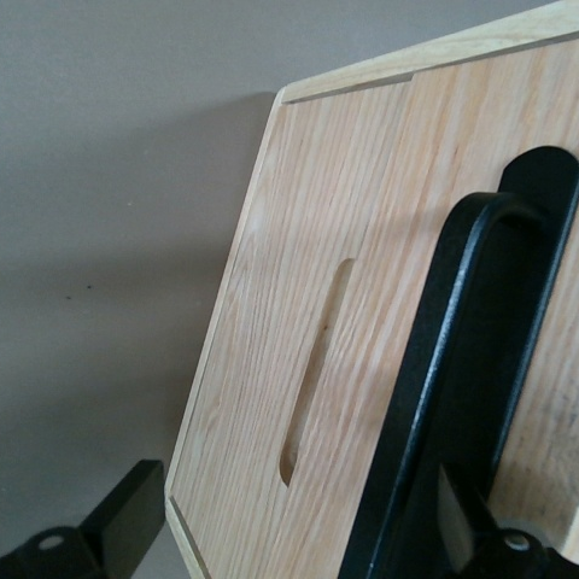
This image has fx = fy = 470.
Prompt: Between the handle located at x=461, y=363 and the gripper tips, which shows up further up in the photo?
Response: The handle located at x=461, y=363.

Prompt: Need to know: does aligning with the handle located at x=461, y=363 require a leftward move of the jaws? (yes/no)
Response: No.

